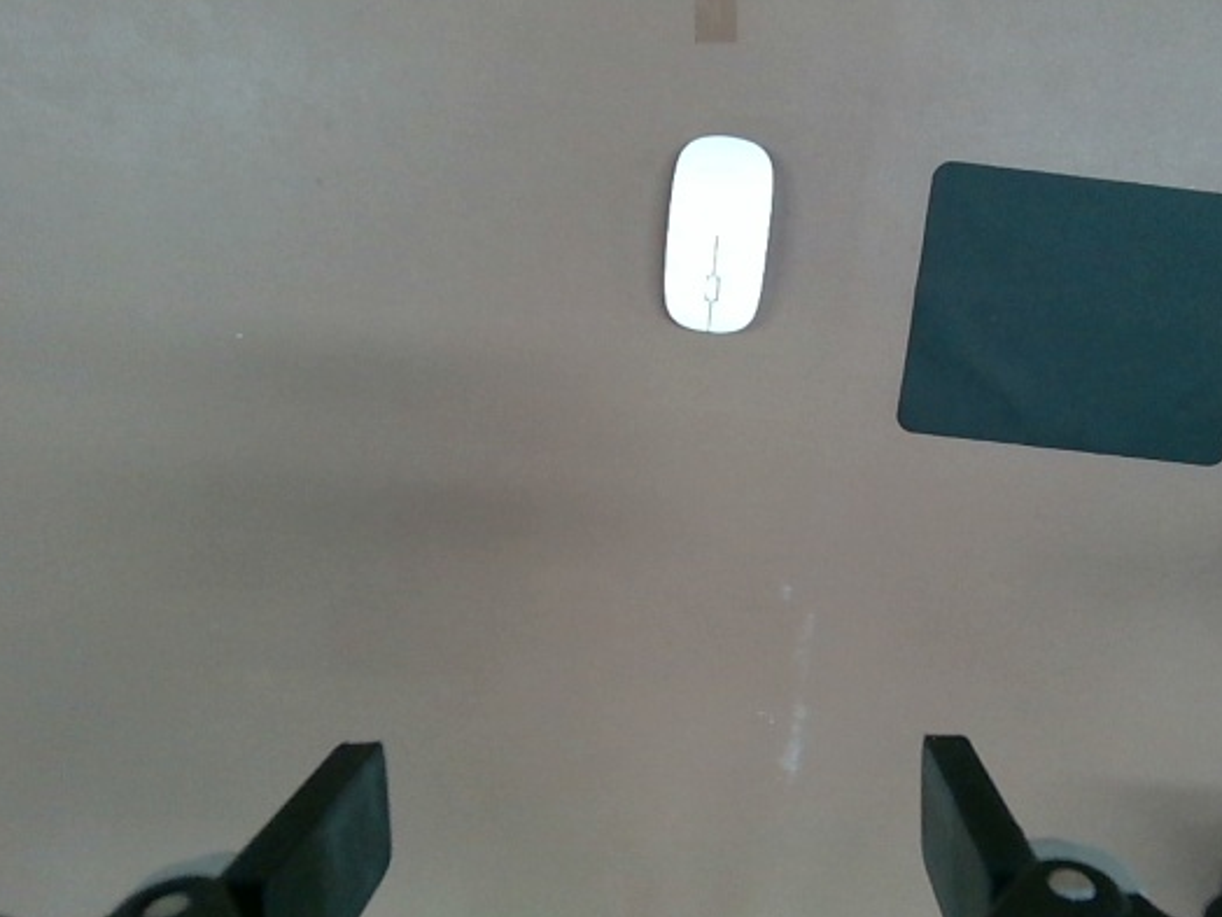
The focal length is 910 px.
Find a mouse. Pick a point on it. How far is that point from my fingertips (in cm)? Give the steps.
Where the fingertips would meet: at (659, 755), depth ≈ 16.4 cm
Mouse: at (721, 176), depth ≈ 51.9 cm
Ahead = object depth − fingertip depth = 51.9 − 16.4 = 35.5 cm
Right of the fingertips ≈ 1.3 cm
Down from the fingertips ≈ -19.9 cm
Total distance = √(ahead² + right² + down²) = √(35.5² + 1.3² + (-19.9)²) = 40.7 cm
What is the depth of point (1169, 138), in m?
0.520
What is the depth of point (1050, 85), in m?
0.515
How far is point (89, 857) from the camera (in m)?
0.638
